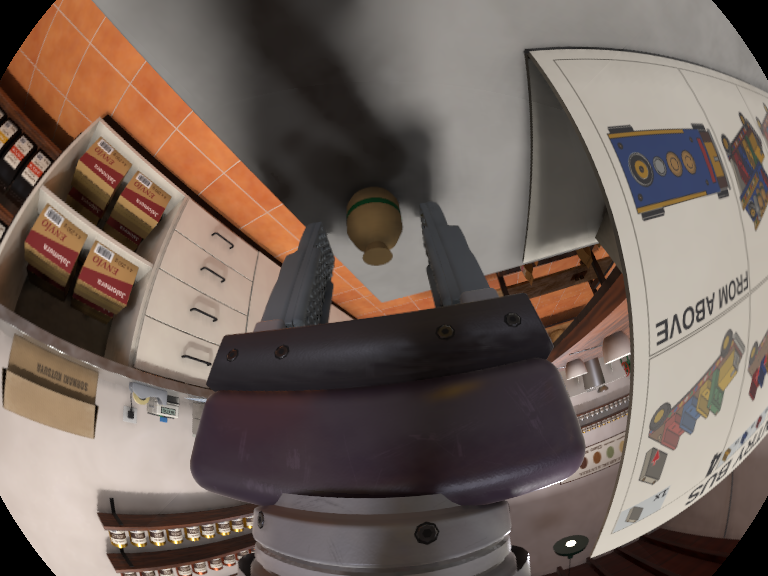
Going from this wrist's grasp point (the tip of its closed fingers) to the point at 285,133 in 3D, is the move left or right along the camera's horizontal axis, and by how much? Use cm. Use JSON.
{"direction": "left", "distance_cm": 4.2}

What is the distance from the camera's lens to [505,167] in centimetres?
13.5

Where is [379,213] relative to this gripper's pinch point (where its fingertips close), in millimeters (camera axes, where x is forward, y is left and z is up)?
(-17, -3, 6)

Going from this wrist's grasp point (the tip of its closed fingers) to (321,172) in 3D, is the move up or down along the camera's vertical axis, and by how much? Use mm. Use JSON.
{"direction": "up", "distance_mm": 31}

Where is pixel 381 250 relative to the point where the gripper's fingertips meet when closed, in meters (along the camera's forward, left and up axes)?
(-0.017, -0.004, -0.013)

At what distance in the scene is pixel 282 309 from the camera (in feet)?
0.304

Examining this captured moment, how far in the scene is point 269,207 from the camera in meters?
1.184

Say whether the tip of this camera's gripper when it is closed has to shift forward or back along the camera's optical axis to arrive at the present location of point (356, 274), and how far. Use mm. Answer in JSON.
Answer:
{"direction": "forward", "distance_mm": 77}

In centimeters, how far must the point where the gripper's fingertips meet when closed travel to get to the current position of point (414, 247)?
5.8

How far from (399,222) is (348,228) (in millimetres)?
28

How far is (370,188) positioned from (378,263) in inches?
1.72

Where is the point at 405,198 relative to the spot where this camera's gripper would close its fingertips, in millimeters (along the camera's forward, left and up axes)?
(5, -19, 23)

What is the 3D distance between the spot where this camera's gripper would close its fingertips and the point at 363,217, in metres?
0.018

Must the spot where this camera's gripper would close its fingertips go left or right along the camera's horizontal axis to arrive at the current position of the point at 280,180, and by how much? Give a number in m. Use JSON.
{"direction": "left", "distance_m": 0.053}

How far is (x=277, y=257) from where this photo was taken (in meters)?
1.546

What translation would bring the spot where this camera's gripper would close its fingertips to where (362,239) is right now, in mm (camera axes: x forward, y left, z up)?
(-13, 6, -7)

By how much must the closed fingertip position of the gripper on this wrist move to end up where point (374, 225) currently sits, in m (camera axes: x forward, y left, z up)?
(-0.018, -0.001, 0.000)

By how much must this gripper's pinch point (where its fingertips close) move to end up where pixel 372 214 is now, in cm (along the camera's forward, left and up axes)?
(-1.8, 0.0, 0.6)

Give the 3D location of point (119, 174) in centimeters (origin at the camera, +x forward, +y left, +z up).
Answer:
(59.3, 105.4, 45.2)

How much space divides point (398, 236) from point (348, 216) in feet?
0.099
